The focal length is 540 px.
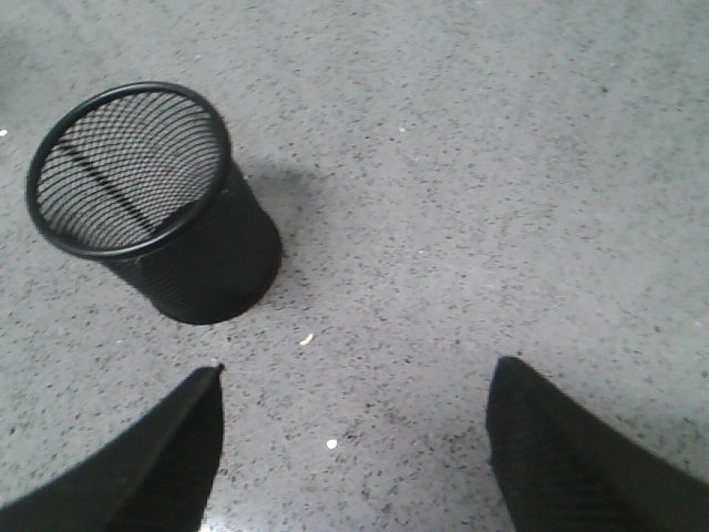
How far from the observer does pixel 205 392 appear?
0.324 ft

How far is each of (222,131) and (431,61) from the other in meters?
0.18

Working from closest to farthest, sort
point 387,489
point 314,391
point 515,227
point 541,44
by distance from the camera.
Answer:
point 387,489, point 314,391, point 515,227, point 541,44

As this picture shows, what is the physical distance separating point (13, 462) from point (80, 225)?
12.7cm

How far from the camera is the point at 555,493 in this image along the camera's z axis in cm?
8.3

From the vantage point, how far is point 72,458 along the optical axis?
0.27 meters

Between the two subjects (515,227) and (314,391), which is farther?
(515,227)

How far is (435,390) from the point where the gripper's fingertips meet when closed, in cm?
15.7

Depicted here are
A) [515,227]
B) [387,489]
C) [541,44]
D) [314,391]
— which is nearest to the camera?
[387,489]

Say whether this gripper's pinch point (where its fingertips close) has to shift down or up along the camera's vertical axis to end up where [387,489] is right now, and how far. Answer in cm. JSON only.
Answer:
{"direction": "down", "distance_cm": 7.5}

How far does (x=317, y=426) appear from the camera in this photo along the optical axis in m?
0.27

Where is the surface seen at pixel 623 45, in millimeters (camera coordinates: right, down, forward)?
(167, -131, 346)

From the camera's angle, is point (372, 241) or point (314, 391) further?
point (372, 241)

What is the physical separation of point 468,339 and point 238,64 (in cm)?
24.6

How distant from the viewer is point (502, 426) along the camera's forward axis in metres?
0.10

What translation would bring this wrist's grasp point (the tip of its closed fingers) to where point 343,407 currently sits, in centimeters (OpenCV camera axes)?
(-0.8, 4.3, 15.0)

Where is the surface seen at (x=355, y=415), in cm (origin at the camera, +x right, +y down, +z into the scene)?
(-0.2, 7.8, 26.5)

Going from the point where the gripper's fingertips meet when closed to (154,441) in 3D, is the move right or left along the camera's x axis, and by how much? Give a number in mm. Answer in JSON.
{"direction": "left", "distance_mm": 32}

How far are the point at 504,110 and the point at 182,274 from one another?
8.50 inches

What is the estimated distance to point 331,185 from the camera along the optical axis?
326 millimetres

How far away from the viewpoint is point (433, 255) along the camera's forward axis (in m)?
0.30

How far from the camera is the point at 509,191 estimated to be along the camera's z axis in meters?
0.31

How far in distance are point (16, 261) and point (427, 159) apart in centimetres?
25.4

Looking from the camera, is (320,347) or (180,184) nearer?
(320,347)

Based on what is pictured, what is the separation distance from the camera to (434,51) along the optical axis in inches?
14.30

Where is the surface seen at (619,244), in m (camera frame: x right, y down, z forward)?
(0.137, -0.005, 0.287)

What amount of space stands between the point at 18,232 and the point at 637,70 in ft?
1.29
